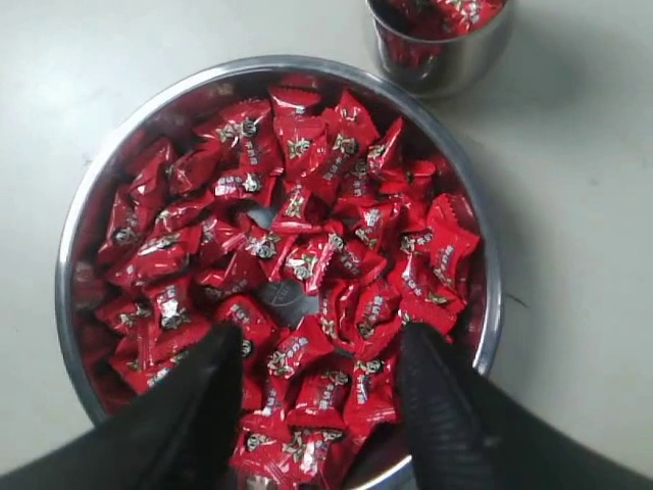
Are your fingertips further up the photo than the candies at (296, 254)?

no

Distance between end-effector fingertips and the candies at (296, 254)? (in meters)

0.151

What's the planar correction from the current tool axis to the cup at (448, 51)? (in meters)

0.055 right / 0.065 up

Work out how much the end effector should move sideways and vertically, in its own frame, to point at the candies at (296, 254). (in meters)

0.013 left / 0.038 down

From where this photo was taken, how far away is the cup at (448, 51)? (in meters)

0.215

